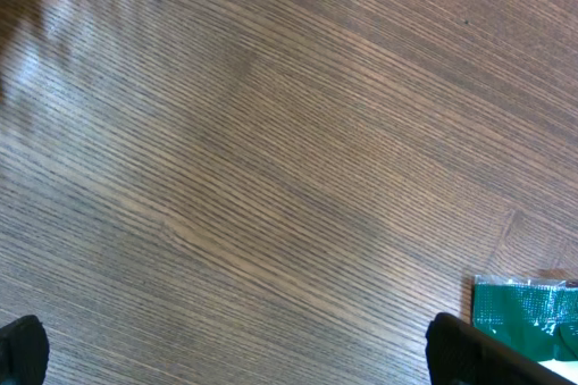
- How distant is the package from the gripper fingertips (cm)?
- ~20.0cm.
